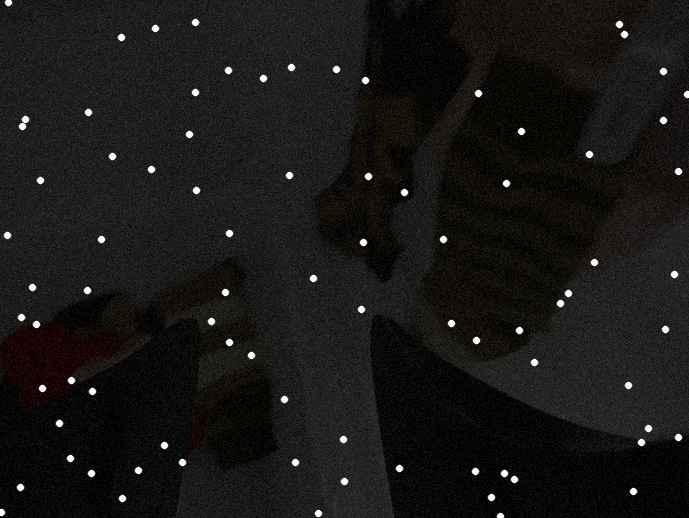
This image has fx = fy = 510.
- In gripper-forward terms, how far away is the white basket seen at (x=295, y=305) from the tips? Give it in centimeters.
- around 14.5cm
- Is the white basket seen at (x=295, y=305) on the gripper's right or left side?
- right
